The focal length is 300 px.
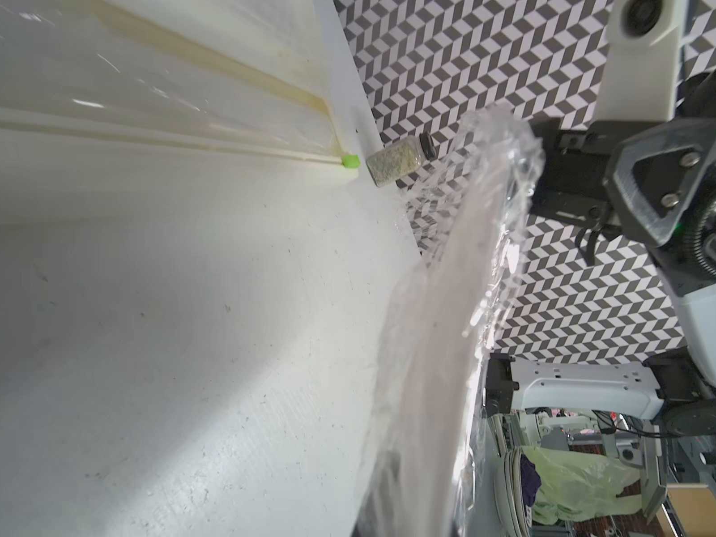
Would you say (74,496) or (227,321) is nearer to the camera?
(74,496)

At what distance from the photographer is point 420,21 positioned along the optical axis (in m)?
0.612

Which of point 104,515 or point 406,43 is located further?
point 406,43

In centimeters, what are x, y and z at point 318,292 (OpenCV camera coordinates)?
(-4.3, 2.6, 34.1)

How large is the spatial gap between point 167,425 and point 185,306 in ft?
0.235

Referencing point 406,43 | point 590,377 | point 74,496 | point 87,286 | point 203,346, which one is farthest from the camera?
point 406,43

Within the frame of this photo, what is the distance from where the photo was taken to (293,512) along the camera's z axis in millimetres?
242

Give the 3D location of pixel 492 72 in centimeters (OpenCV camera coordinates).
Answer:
(27.0, -36.6, 59.5)

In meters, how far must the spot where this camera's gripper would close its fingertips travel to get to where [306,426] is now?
0.208

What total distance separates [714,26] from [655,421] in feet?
1.770

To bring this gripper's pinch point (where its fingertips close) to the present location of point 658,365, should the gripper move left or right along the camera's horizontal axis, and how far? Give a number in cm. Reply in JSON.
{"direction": "right", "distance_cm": 39.6}

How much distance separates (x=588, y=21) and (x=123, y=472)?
0.809 meters

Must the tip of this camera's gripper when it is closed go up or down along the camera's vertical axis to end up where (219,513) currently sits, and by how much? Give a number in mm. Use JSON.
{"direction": "down", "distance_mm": 98}

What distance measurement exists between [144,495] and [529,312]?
766 mm

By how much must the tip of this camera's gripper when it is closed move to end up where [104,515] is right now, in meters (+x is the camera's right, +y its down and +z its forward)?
(-0.134, 0.064, 0.062)

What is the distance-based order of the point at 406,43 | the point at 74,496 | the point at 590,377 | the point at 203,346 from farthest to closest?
the point at 406,43 > the point at 590,377 > the point at 203,346 > the point at 74,496

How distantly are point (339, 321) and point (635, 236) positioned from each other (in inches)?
10.88

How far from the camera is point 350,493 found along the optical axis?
0.299m

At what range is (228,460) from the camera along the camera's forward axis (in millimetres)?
212

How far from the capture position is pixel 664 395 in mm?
350

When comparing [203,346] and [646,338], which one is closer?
[203,346]

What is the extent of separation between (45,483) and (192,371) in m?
0.077

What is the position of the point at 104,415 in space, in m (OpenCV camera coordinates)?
(-0.135, 0.074, 0.166)

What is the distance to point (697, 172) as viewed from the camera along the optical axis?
0.156 m

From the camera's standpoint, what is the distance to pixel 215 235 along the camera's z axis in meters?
0.251

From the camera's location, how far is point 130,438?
0.565 feet

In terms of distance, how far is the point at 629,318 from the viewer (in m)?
0.637
